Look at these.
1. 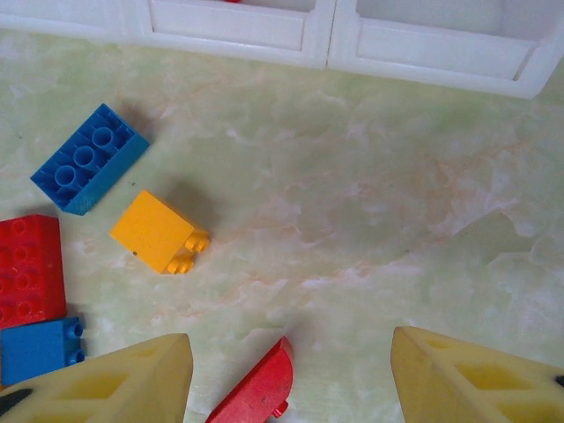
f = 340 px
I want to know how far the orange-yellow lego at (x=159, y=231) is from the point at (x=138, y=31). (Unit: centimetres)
12.3 centimetres

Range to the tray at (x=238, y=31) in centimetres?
19.7 centimetres

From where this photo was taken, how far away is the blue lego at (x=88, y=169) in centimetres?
21.1 centimetres

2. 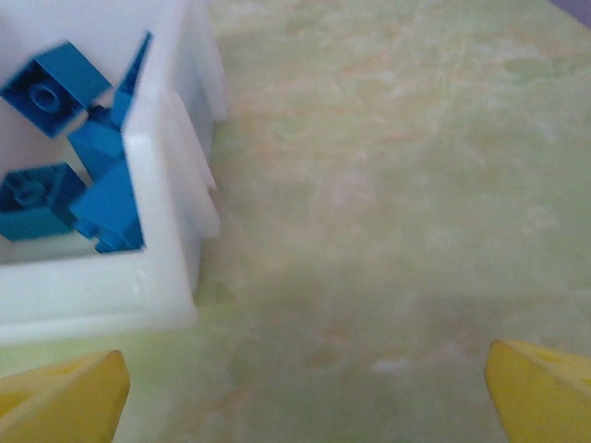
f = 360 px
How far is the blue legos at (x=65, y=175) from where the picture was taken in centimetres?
18.0 centimetres

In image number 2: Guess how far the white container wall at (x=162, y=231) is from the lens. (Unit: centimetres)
11.4 centimetres

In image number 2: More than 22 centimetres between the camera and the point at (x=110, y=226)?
no

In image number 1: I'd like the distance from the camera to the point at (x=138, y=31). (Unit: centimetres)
20.5 centimetres

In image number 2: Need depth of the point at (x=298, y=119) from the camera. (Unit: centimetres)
22.5 centimetres

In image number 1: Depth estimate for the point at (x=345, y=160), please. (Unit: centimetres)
22.1 centimetres

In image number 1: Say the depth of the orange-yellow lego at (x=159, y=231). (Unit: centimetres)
18.8 centimetres

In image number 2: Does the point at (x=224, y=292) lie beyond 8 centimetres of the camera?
yes

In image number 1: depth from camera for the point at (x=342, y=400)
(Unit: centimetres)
19.9 centimetres

